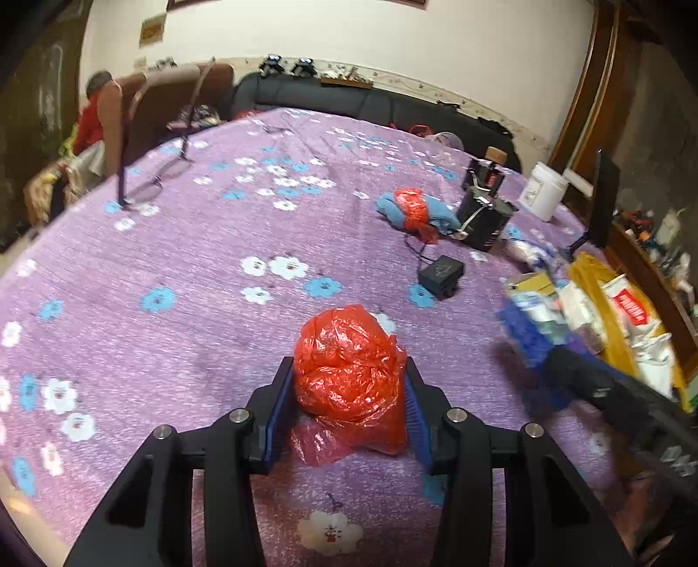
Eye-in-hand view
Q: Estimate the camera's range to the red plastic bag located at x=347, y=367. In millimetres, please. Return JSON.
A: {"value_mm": 102}
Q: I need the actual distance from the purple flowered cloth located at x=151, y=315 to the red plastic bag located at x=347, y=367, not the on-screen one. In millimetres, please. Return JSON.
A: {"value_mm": 118}
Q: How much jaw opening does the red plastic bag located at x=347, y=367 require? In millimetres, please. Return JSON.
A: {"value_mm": 44}
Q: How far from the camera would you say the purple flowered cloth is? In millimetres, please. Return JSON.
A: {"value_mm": 126}
